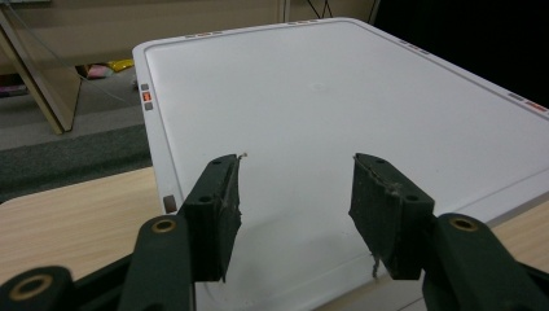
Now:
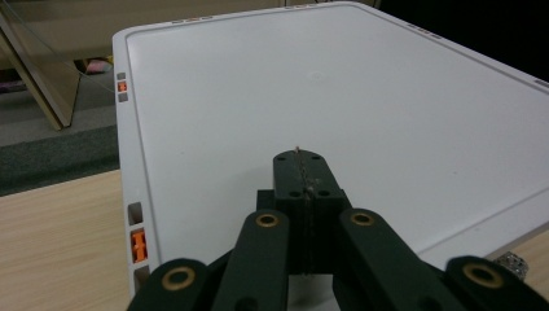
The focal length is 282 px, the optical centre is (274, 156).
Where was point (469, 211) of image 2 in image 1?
[446, 203]
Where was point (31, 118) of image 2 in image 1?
[32, 122]
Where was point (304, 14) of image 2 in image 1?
[306, 30]
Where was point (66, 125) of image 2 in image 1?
[67, 129]
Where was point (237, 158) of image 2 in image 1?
[251, 159]
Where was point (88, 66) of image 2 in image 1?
[89, 71]
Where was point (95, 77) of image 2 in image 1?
[96, 82]
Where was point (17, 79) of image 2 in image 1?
[19, 83]
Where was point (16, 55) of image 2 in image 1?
[20, 60]
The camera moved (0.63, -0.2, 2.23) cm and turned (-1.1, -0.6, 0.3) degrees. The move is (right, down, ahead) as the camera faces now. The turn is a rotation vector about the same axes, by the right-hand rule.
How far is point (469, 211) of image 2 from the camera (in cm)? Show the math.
Same point in image 1: (446, 203)
Lens distortion: small
With the camera's turn undone = (446, 203) rotated by (1.1, 0.6, -0.3) degrees = (450, 197)
Parallax in x = 450 - 469 = -19 px
Pixels from centre = 450 - 274 = 176 px
Depth = (focal length * move right - pixels from centre * move ahead) / parallax = (282 * 0.63 - 176 * 2.23) / (-19) = (177.66 - 392.48) / (-19) = -214.82 / (-19) = 11.3 cm
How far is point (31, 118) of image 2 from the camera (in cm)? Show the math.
Same point in image 1: (32, 122)
Lens distortion: small
With the camera's turn undone = (32, 122) rotated by (1.1, 0.6, -0.3) degrees = (36, 118)
Parallax in x = 36 - 31 = 5 px, too small to triangulate
Estimated depth ~ 140.6 cm
